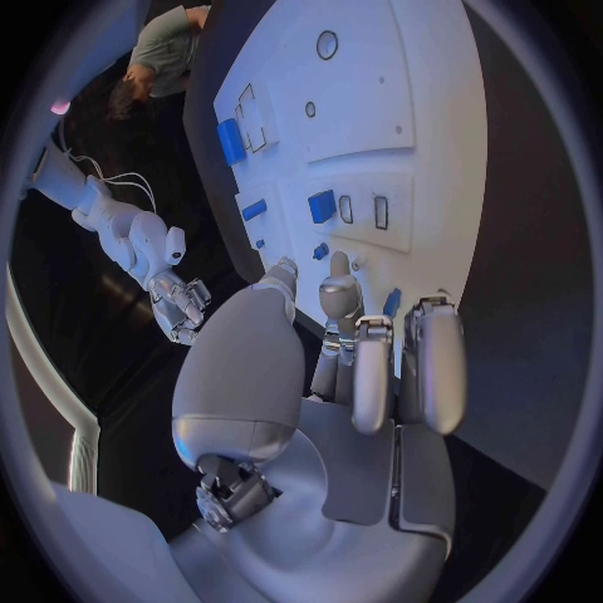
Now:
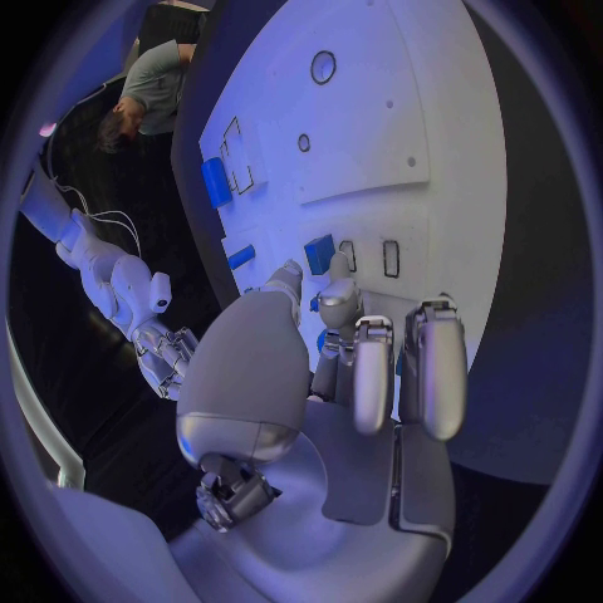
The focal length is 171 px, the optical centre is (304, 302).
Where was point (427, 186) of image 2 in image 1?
[413, 151]
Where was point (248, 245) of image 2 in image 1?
[260, 199]
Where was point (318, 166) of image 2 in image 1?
[321, 130]
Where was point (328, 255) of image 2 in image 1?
[328, 208]
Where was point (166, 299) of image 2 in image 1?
[180, 252]
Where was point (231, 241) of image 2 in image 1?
[244, 196]
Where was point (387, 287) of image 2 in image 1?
[378, 238]
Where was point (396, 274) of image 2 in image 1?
[385, 226]
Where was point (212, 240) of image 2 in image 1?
[226, 196]
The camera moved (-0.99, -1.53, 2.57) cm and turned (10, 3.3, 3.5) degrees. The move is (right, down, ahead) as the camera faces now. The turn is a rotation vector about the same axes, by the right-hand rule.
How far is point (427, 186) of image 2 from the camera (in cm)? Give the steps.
Same point in image 1: (413, 151)
Lens distortion: too large to triangulate
Estimated depth ≈ 8.2 cm
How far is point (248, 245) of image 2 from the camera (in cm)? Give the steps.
Same point in image 1: (260, 199)
Lens distortion: too large to triangulate
Estimated depth ≈ 22.9 cm
